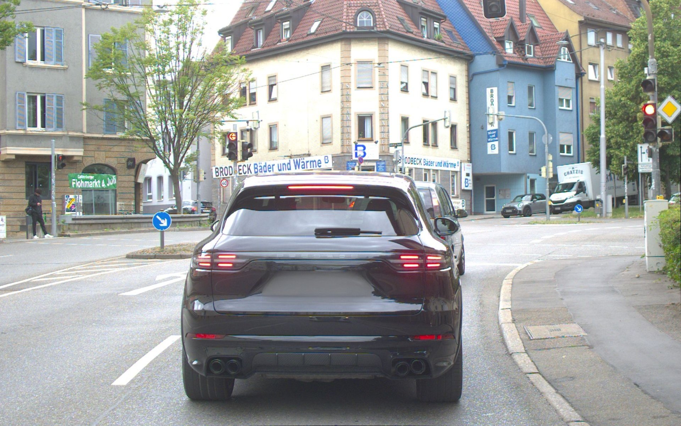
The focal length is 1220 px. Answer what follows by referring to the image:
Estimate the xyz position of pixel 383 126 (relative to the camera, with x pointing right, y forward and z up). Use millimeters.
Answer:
(2737, 74122, 4942)

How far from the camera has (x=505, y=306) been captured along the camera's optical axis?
600 inches

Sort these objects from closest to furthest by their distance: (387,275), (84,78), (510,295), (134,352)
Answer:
1. (387,275)
2. (134,352)
3. (510,295)
4. (84,78)

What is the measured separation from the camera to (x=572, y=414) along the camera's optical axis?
27.5 feet

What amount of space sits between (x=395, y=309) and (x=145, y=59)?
51.0 meters

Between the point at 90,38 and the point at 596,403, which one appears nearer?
the point at 596,403

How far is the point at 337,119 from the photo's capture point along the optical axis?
7566 cm

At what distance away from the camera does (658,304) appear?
13937 mm

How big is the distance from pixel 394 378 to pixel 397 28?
67.0 meters

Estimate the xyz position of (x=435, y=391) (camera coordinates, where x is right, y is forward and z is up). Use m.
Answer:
(0.67, 8.33, -1.24)

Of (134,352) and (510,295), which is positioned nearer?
(134,352)

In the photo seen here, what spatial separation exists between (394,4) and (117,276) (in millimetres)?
58035

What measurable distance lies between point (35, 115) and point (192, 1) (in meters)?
9.85

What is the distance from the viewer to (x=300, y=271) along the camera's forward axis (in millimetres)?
7715

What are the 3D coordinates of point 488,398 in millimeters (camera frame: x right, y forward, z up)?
(1133, 9132, -1413)

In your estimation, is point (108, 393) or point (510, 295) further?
point (510, 295)

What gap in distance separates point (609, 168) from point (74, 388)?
65.9 m

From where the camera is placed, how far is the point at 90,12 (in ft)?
198

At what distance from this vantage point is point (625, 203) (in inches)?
2861

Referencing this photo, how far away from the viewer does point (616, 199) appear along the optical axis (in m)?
68.3

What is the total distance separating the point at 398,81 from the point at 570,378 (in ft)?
213

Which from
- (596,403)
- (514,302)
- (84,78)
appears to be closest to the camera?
(596,403)

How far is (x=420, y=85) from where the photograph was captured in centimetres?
7658
